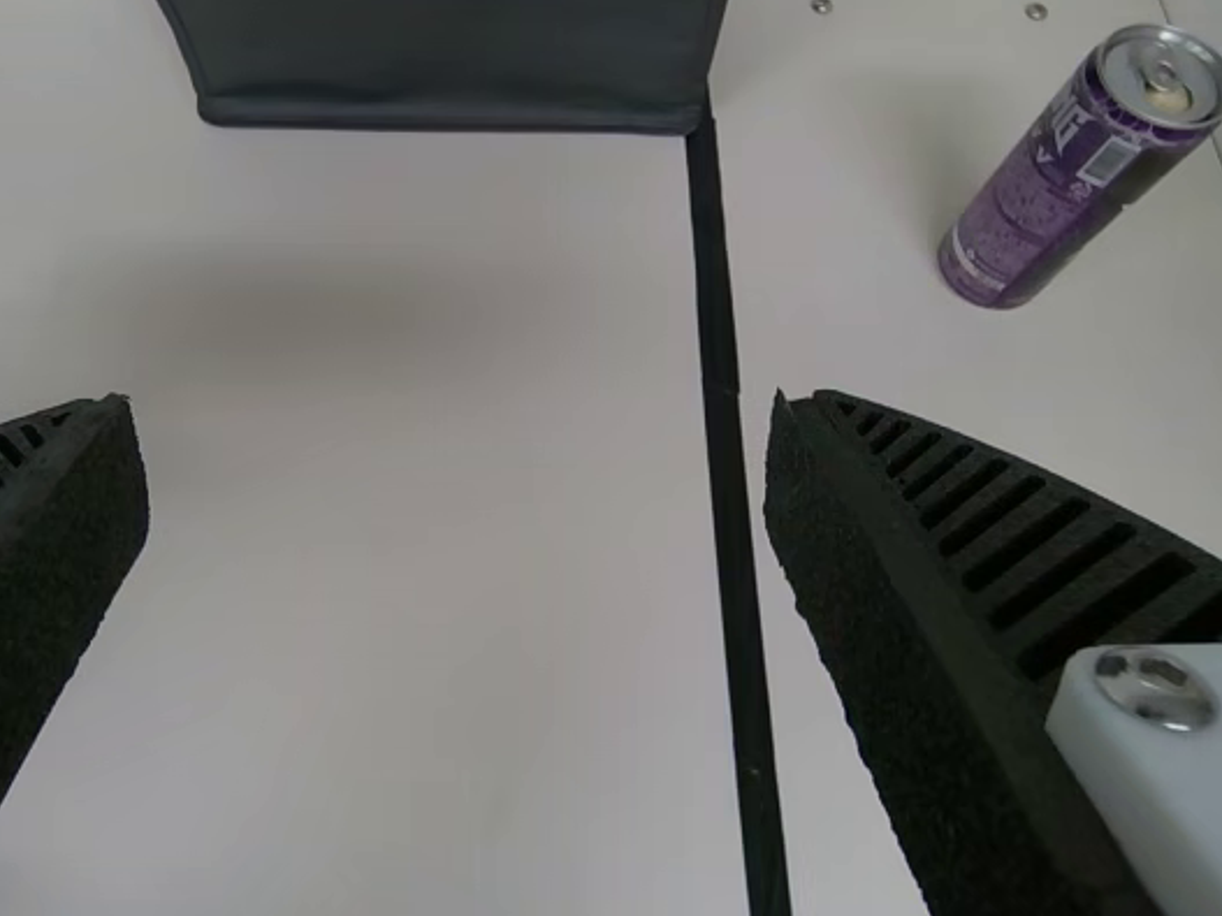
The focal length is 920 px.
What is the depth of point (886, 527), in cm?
8.6
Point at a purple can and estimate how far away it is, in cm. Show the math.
Location: (1081, 168)
Opposite edges: (952, 291), (1203, 40)
Span in pixels = sqrt((1203 - 952)**2 + (291 - 40)**2) = 355 px
Actual span ~ 15.9 cm
Depth = focal length * actual span / span in pixels = 920 * 15.9 / 355 = 41.2 cm
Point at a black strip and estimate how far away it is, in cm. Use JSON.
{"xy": [722, 409], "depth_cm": 46.7}
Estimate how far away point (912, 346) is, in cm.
48.5
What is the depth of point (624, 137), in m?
0.541
